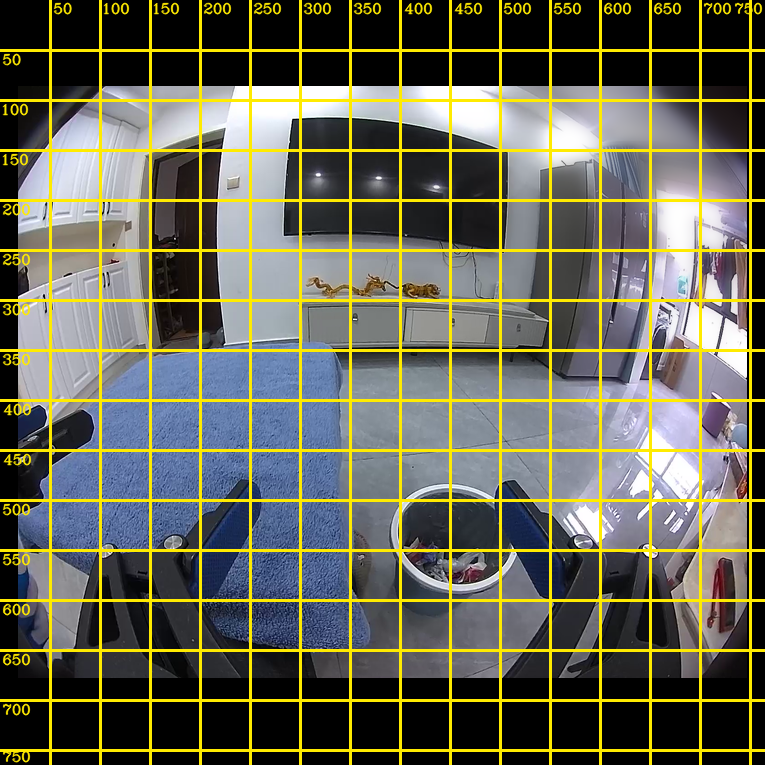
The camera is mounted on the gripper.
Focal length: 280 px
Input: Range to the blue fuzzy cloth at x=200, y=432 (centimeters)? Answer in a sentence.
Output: I'd say 35.6 centimeters.
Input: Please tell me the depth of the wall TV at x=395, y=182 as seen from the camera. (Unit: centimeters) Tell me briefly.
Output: 135.8 centimeters or so.
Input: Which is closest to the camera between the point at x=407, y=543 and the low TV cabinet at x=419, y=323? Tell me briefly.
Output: The point at x=407, y=543.
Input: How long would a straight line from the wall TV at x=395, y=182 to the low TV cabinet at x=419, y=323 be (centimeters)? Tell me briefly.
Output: Close to 96.3 centimeters.
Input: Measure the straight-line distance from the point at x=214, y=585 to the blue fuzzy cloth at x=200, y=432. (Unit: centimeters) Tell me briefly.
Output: Roughly 36.0 centimeters.
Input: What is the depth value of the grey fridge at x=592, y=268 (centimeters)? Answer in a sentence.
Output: It's about 133.2 centimeters away.
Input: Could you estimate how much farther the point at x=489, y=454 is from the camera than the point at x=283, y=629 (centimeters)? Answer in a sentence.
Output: It's 89.9 centimeters deeper.
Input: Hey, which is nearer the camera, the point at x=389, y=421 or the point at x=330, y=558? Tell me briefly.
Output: the point at x=330, y=558
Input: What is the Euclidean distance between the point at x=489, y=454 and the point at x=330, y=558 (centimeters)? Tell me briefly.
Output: Approximately 97.1 centimeters.
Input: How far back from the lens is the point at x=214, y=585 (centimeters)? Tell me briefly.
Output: Somewhere near 6.5 centimeters.
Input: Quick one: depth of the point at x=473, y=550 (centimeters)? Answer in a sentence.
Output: I'd estimate 53.1 centimeters.
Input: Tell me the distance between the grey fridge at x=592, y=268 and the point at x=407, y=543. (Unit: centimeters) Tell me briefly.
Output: 202.3 centimeters
